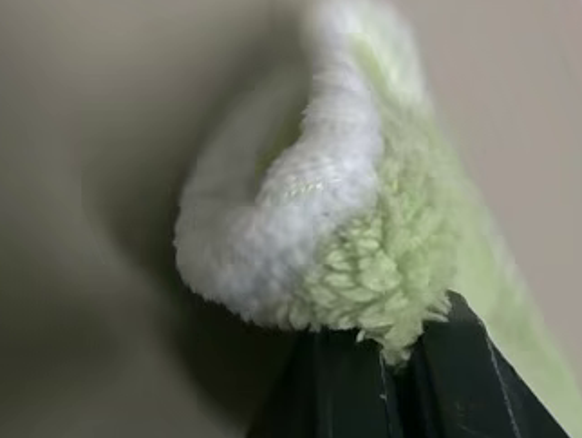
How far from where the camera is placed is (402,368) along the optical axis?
0.233ft

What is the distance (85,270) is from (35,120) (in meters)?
0.02

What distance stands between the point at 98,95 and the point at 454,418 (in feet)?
0.21

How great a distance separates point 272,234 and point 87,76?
0.04m

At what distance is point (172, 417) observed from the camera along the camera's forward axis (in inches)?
3.50

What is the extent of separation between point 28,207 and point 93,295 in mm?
13

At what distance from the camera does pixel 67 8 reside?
0.10 metres

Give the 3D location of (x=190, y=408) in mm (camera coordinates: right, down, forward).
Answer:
(-13, 25, 92)

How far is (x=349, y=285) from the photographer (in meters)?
0.07

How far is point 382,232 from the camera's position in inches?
2.93

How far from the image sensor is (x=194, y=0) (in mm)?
123

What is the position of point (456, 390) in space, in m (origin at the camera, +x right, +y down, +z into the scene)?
(0.016, 0.016, 0.067)

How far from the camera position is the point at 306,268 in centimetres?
7.2

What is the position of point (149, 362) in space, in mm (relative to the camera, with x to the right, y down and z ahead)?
(-18, 18, 90)

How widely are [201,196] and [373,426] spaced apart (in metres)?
0.04

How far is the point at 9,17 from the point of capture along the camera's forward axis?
0.09m

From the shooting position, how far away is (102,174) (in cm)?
9.5
